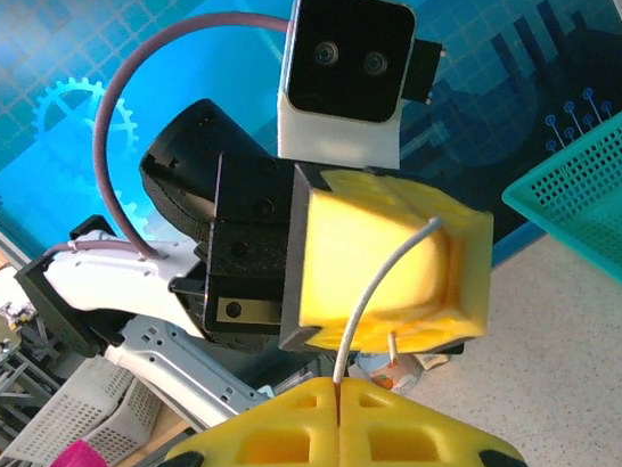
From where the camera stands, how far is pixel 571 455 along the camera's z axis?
415mm

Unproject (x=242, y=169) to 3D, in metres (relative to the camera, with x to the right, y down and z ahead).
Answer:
(-0.024, -0.022, 0.157)

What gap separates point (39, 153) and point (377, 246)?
2.502 ft

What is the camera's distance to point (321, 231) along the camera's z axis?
4.00 inches

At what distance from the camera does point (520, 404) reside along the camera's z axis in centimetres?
49.3

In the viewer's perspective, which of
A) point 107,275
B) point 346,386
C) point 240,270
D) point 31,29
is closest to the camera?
point 346,386

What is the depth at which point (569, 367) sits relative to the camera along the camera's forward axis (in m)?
0.490

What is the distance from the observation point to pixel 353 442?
0.216 feet

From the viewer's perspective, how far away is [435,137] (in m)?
0.727

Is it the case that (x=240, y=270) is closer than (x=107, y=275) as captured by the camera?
Yes

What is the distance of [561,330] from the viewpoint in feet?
1.765

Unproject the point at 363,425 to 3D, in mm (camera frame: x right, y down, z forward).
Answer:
(9, 31, 71)

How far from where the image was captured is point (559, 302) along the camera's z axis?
575mm

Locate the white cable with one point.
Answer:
[363,301]

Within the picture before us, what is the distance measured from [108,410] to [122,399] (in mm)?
35

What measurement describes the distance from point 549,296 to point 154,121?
2.084ft

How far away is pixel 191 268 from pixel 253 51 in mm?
462
